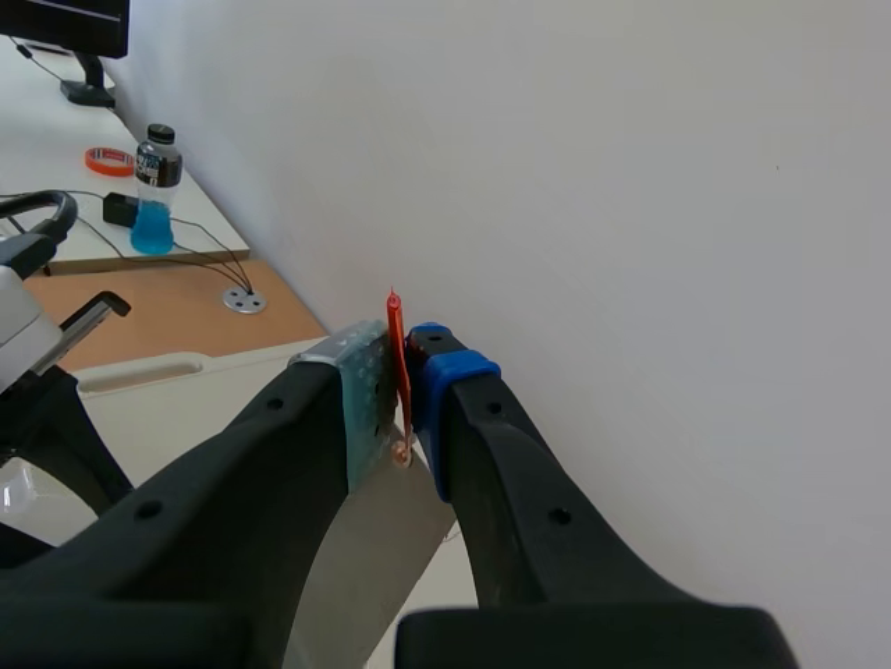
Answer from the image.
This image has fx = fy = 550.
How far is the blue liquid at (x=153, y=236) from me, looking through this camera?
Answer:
The blue liquid at (x=153, y=236) sits about 96 centimetres away.
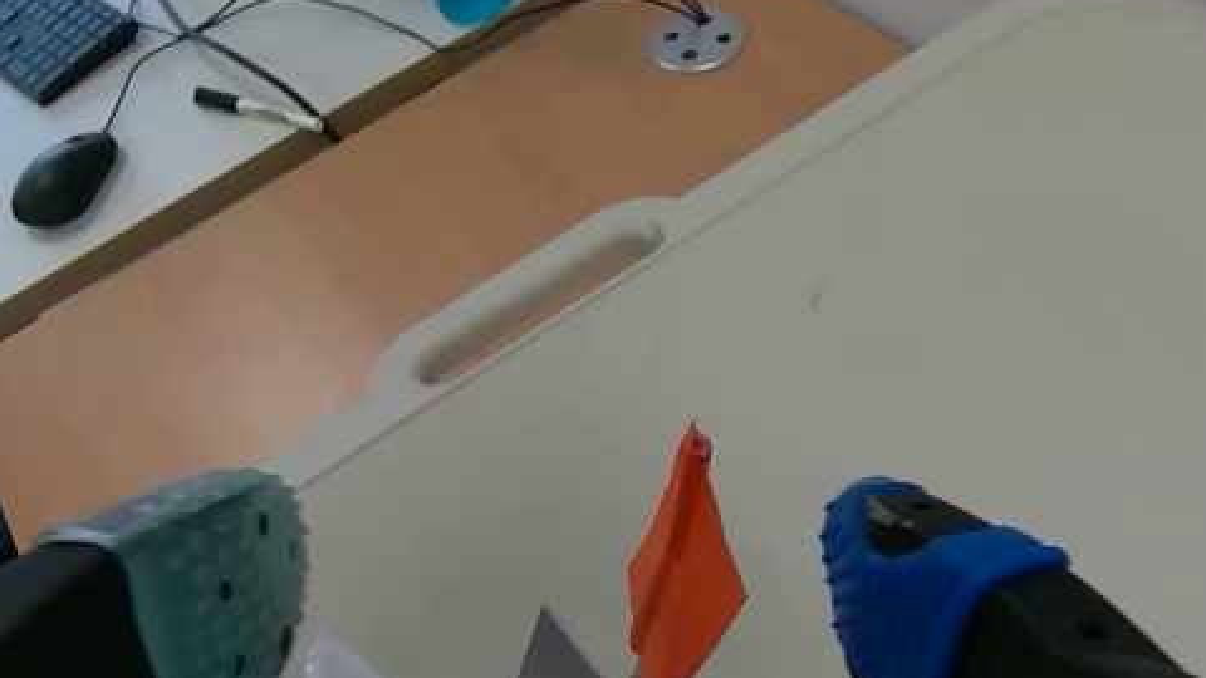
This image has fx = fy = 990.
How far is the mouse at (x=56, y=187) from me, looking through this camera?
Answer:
The mouse at (x=56, y=187) sits about 75 centimetres away.
